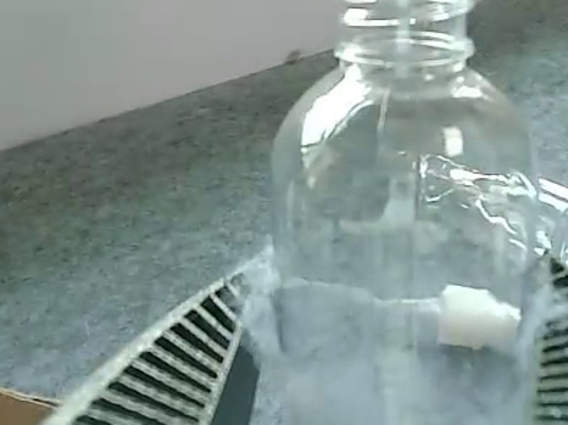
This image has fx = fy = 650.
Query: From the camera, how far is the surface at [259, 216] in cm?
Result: 35.0
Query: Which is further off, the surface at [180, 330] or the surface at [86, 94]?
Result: surface at [86, 94]
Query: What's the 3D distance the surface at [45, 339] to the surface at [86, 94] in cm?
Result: 20.6
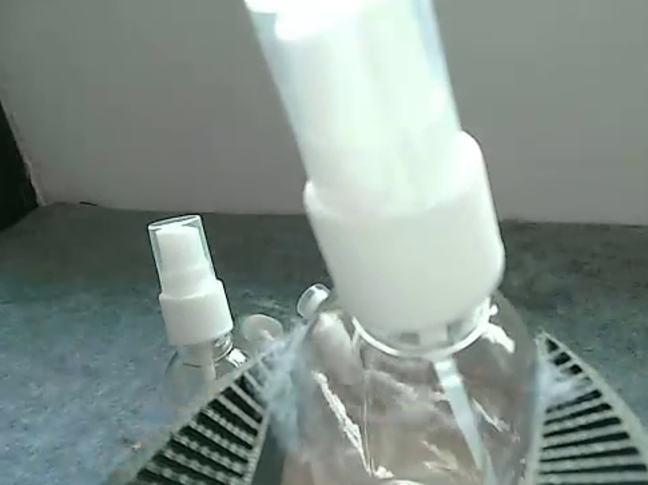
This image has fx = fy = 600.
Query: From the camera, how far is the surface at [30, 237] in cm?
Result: 55.6
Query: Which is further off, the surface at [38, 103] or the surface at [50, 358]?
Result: surface at [38, 103]
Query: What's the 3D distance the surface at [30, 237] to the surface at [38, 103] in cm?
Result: 12.0
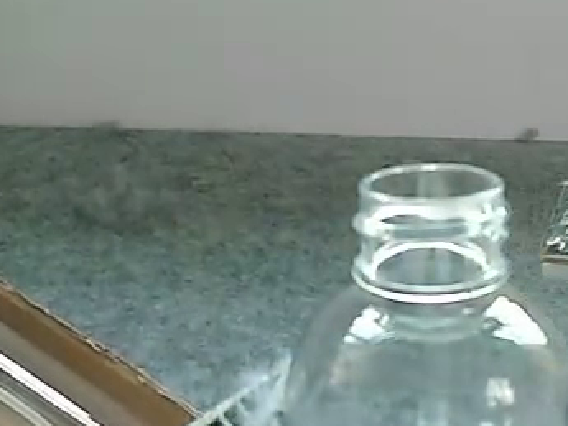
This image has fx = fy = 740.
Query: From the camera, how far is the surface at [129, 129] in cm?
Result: 45.8
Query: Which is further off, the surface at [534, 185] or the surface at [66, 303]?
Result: surface at [534, 185]
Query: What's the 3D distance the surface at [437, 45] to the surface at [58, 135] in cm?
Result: 22.7
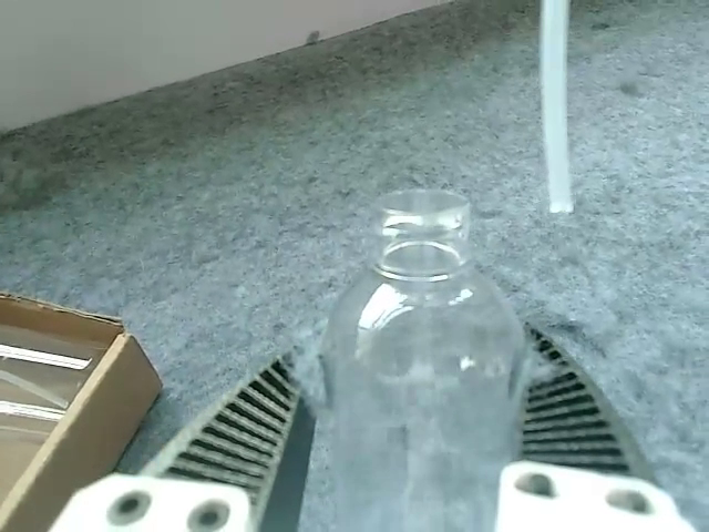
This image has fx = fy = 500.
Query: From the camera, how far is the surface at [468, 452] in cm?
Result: 11.3
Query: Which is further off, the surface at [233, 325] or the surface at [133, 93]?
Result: surface at [133, 93]
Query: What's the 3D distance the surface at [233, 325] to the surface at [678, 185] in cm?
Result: 26.2
